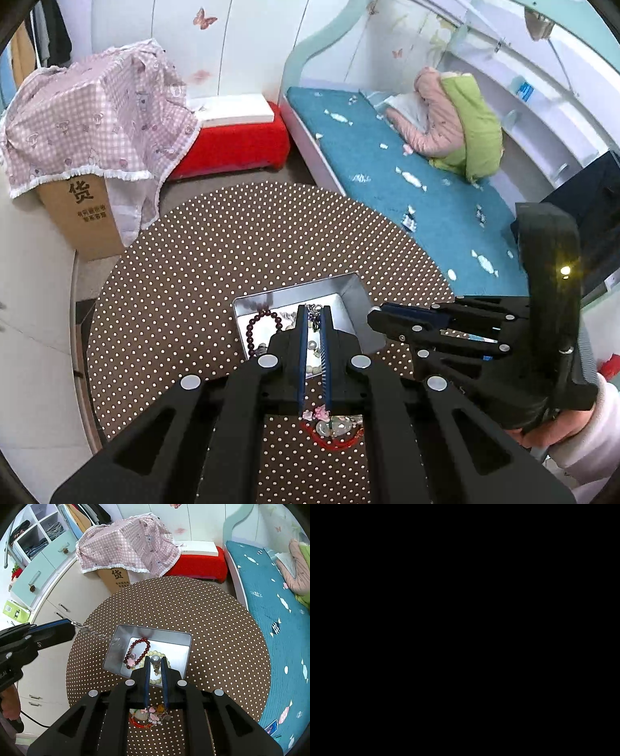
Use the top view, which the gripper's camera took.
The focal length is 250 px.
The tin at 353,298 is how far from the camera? 0.282 m
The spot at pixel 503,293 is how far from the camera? 0.770 m
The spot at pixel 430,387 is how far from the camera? 0.062 m
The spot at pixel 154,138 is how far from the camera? 0.838 m
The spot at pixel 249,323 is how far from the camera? 0.270 m
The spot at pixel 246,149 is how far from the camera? 1.150 m
